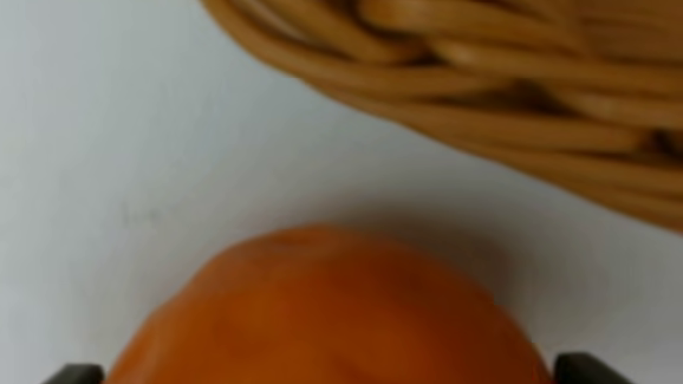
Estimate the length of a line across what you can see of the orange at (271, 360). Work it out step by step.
Physical span ≈ 6.0 cm
Edges: (119, 360), (540, 360)
Span in the image = 540 - 119 = 421 px
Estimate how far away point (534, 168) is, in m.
0.063
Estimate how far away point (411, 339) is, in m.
0.089
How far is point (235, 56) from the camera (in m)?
0.128
